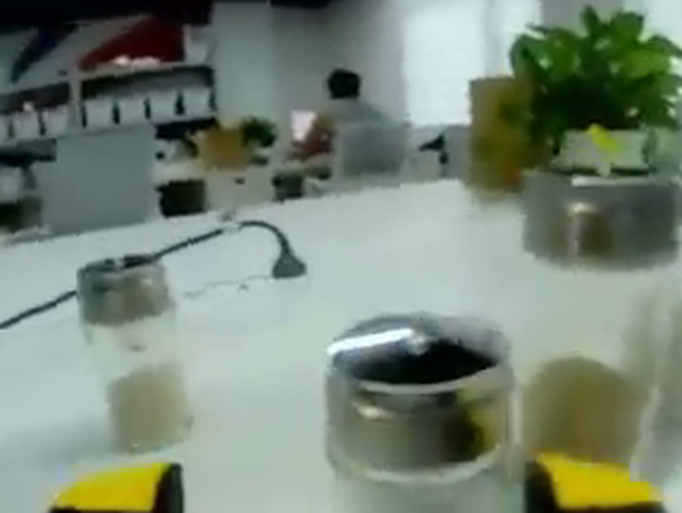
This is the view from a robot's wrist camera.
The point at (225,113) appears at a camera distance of 491 centimetres.
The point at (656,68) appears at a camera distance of 72 centimetres.
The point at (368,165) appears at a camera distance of 263 centimetres.
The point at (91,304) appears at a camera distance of 20 centimetres.
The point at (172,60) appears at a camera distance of 464 centimetres.
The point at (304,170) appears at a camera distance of 291 centimetres.
